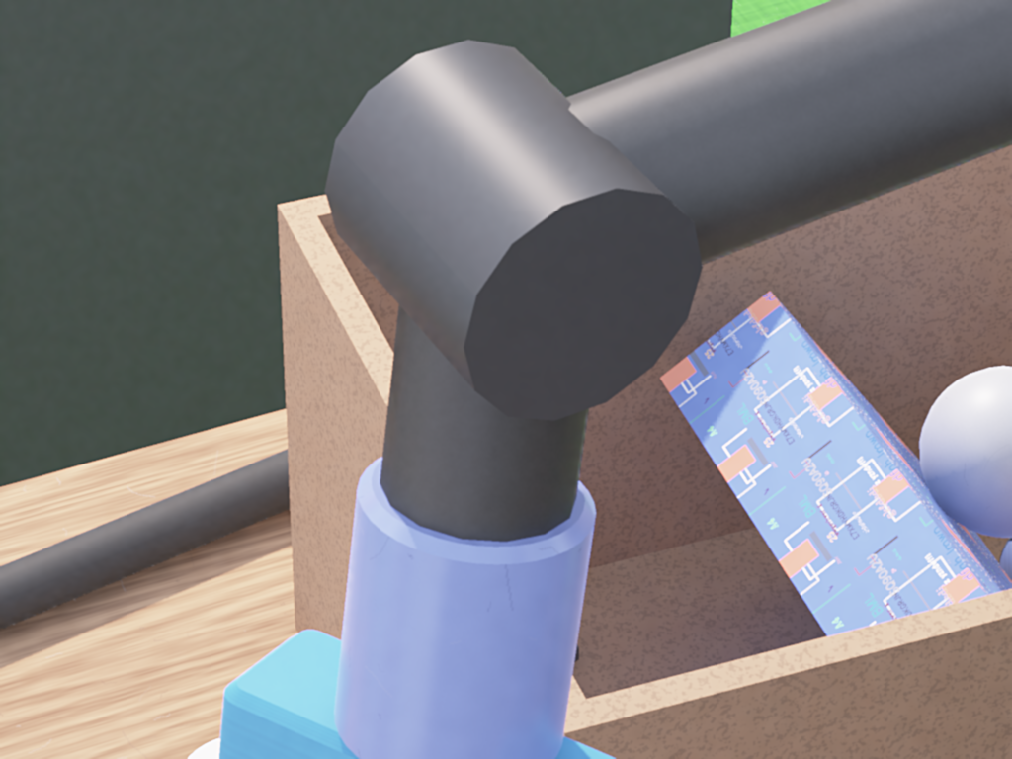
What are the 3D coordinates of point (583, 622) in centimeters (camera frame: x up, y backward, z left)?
(-10.2, -141.0, -3.3)

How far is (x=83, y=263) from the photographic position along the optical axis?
1887 millimetres

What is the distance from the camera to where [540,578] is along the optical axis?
785 millimetres

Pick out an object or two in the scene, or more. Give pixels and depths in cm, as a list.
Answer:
- box (825, 476): 125.7 cm

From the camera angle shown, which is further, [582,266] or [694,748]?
[694,748]

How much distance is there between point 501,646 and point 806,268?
60.8 cm

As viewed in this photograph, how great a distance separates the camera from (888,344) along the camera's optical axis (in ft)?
4.656

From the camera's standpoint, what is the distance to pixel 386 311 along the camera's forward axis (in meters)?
1.308

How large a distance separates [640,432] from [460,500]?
0.625 m

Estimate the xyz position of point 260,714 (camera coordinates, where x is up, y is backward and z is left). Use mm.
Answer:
(-84, -838, 62)

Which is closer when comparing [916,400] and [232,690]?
[232,690]

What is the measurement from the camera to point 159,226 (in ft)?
6.214

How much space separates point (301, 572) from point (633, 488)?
148 mm

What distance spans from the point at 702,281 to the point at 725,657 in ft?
0.527

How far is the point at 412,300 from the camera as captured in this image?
0.755 metres

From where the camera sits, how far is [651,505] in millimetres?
1427

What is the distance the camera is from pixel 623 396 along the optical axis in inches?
54.40

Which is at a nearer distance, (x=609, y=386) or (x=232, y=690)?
(x=609, y=386)
